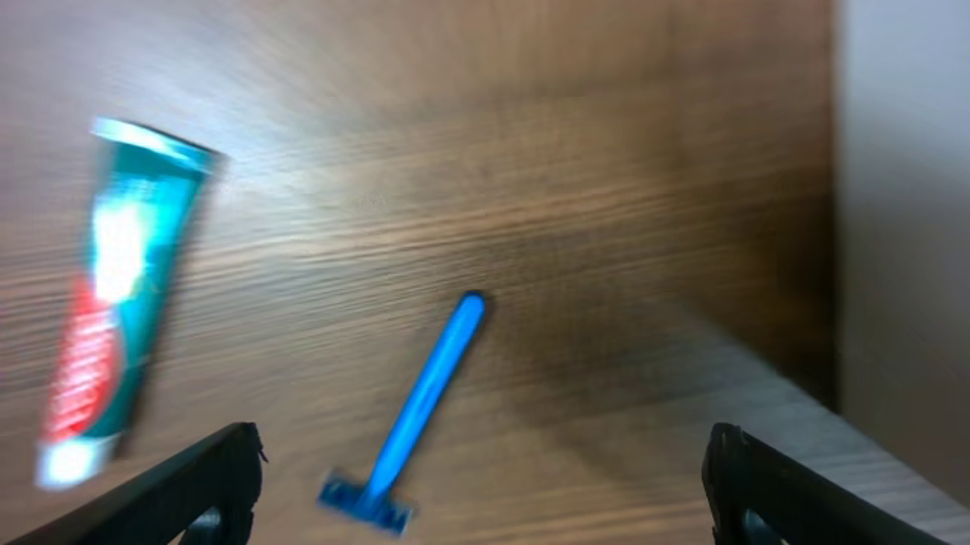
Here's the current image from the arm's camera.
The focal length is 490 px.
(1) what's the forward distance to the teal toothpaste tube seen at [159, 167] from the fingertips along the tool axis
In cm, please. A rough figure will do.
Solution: 10 cm more.
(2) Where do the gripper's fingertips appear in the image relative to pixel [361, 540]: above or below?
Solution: The gripper's fingertips appear above pixel [361, 540] in the image.
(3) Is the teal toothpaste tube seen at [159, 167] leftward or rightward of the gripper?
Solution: Left for the teal toothpaste tube seen at [159, 167].
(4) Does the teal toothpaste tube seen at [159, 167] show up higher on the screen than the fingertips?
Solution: Yes.
